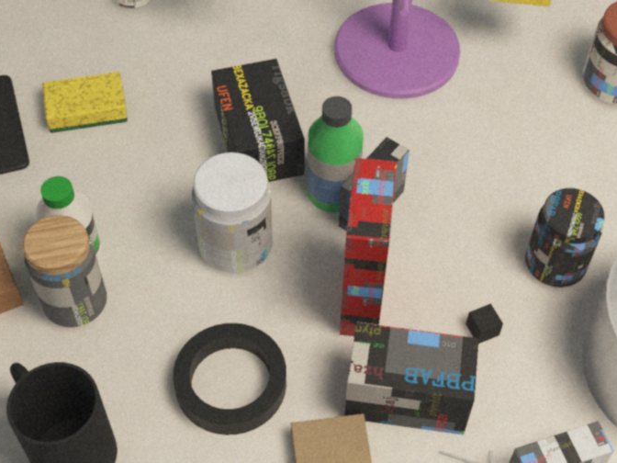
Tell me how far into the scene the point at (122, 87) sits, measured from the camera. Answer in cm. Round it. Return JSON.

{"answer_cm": 123}

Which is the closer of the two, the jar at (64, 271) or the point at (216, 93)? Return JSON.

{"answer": "jar at (64, 271)"}

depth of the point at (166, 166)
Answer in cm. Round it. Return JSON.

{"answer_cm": 118}

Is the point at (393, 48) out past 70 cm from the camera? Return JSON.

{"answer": true}

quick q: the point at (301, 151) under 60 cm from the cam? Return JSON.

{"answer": false}

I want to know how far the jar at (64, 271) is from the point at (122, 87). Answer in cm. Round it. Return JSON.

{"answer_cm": 32}

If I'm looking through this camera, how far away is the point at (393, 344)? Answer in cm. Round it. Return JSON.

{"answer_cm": 97}

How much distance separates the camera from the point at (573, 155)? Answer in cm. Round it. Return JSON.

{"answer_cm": 120}

